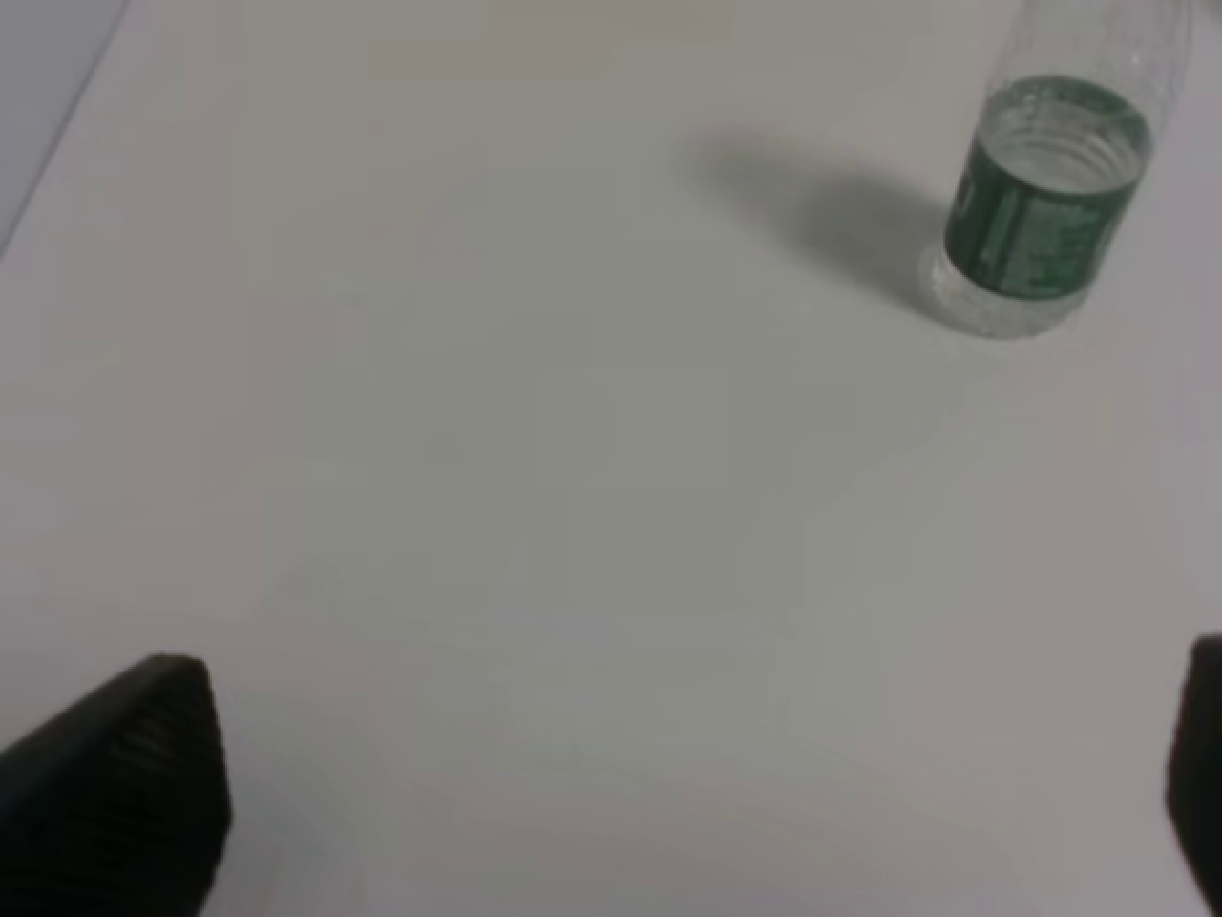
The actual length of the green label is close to 81 millimetres.
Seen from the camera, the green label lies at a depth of 412 millimetres.
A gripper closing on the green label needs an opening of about 54 millimetres.
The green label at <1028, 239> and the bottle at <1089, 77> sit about 58 millimetres from each other.
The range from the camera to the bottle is 379 millimetres.
